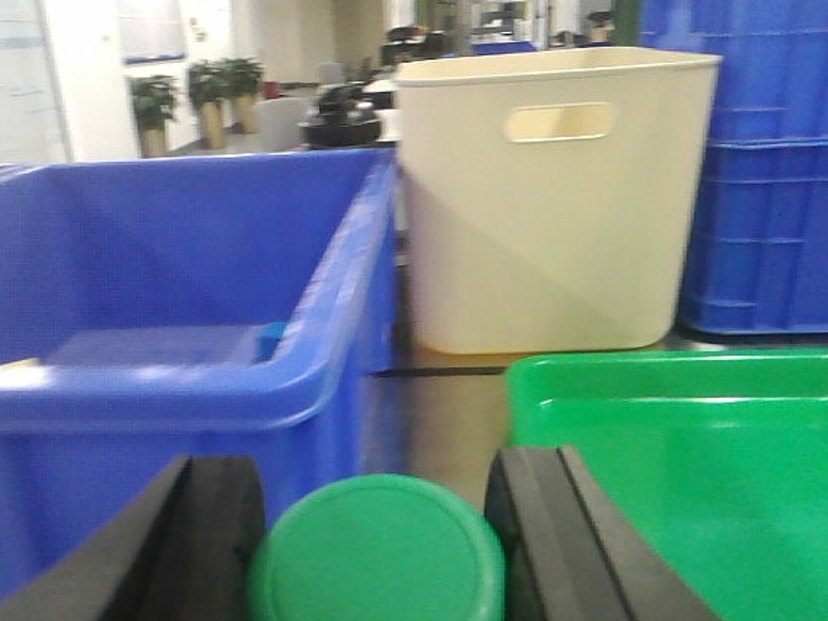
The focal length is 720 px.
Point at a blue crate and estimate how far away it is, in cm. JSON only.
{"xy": [771, 261], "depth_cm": 59.1}
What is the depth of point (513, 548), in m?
0.094
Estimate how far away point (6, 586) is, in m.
0.261
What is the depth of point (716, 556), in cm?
37.4
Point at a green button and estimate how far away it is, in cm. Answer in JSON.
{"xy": [376, 579], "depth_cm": 9.4}
